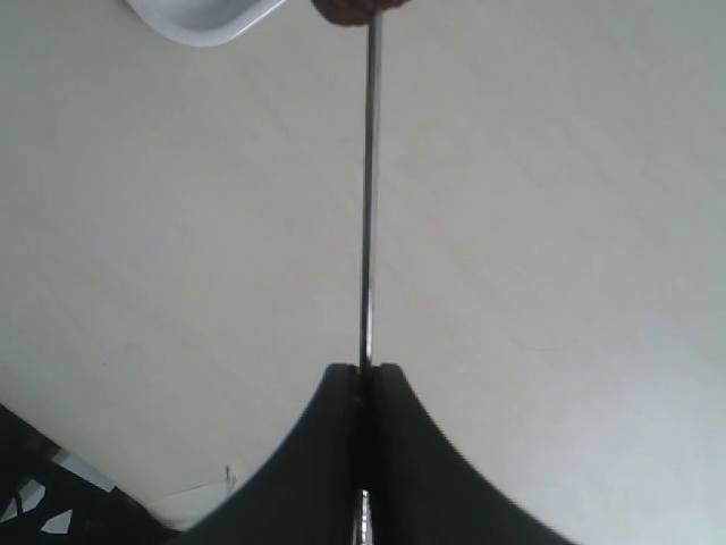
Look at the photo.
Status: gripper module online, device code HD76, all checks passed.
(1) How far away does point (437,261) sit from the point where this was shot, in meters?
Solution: 0.292
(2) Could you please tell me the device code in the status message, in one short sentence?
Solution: The device code is HD76.
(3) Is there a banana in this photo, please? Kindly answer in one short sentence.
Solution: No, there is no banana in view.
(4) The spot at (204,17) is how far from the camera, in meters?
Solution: 0.259
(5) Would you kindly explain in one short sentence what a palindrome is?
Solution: A palindrome is a word or phrase that reads the same forwards and backwards.
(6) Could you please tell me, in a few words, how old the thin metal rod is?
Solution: I can't tell its age.
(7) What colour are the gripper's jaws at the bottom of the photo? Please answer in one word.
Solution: Black
